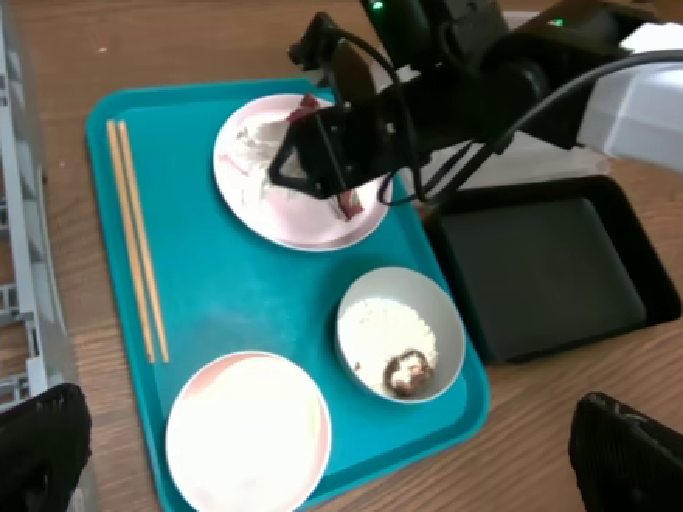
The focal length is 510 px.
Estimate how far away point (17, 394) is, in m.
0.359
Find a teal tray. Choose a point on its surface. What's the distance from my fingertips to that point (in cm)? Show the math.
Where the fingertips would meet: at (327, 412), depth ~ 9.5 cm
Teal tray: at (249, 292), depth ~ 46.1 cm
Ahead = object depth - fingertip depth = 46.1 - 9.5 = 36.6 cm
Right of the fingertips ~ -7.5 cm
Down from the fingertips ~ 2.0 cm
Straight-line distance = sqrt(ahead**2 + right**2 + down**2) = sqrt(36.6**2 + (-7.5)**2 + 2.0**2) = 37.4 cm
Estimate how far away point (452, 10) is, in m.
0.303
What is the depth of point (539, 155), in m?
0.552
